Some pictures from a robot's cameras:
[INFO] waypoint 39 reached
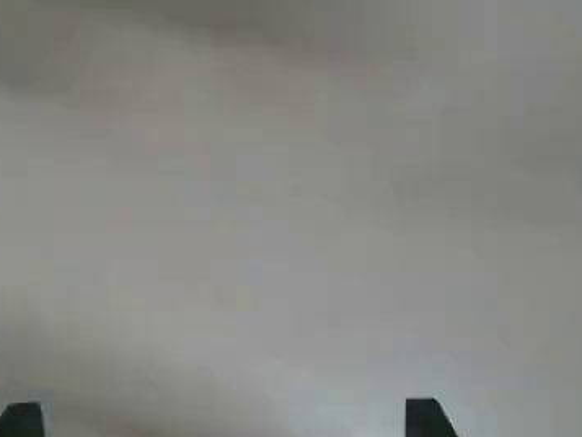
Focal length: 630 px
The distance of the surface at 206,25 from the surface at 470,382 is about 17.9 centimeters.
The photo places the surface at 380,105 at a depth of 24.1 centimeters.
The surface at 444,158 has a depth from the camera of 24.7 centimeters.
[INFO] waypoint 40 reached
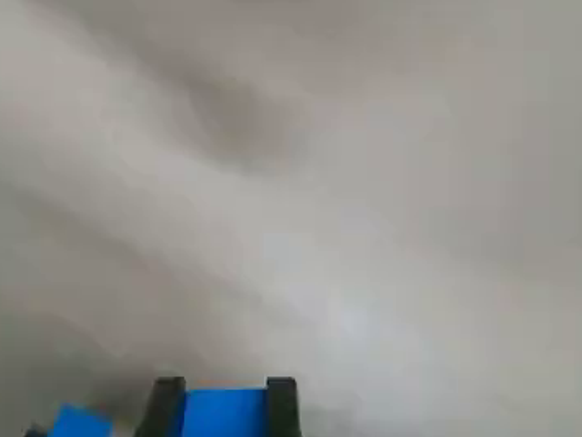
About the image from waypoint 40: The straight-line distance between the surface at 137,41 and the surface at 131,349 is 12.2 centimeters.
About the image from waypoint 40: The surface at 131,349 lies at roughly 25.6 centimeters from the camera.
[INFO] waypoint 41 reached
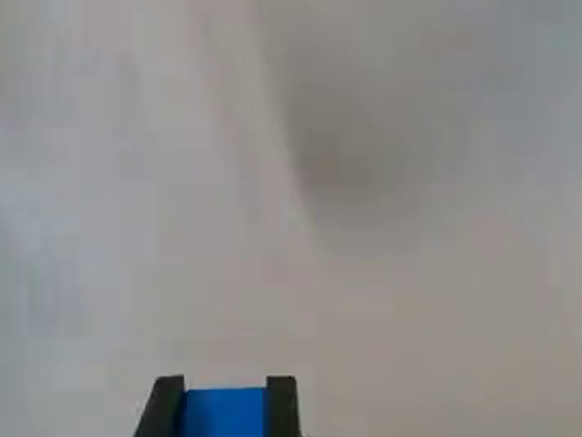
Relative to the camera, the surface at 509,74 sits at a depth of 22.9 centimeters.
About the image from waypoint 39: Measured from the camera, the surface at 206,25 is 23.0 centimeters away.
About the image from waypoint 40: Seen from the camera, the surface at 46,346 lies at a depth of 25.3 centimeters.
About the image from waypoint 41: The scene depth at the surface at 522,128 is 23.5 centimeters.
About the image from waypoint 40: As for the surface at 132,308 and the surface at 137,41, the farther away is the surface at 132,308.
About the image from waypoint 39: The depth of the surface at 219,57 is 23.3 centimeters.
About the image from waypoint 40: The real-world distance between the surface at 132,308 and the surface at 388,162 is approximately 11.5 centimeters.
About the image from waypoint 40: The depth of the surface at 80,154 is 22.7 centimeters.
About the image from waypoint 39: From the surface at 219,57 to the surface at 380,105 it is 6.4 centimeters.
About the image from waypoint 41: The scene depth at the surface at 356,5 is 21.8 centimeters.
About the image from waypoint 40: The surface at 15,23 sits 21.0 centimeters from the camera.
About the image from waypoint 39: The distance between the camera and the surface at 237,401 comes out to 26.2 centimeters.
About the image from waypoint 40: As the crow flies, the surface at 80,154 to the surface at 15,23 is 5.0 centimeters.
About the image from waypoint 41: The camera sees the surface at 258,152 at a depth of 23.0 centimeters.
